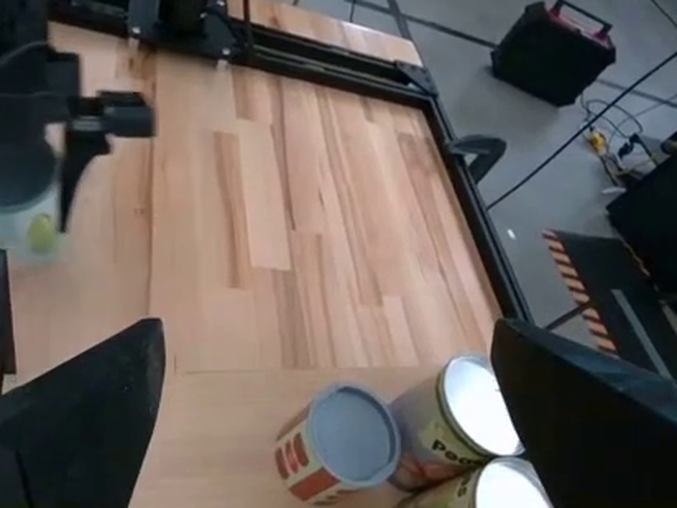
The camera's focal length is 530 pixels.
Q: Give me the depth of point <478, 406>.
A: 34.2 cm.
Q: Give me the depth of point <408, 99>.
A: 79.6 cm.
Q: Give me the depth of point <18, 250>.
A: 37.6 cm.
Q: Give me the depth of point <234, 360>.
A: 44.3 cm.
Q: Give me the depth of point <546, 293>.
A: 221.7 cm.
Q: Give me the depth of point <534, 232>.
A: 244.4 cm.
